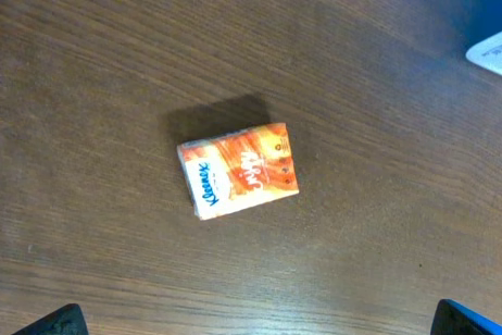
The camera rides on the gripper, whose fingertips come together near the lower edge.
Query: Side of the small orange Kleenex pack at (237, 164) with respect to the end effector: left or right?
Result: I'd say left.
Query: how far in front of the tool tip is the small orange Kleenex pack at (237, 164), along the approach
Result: 0.154 m ahead.
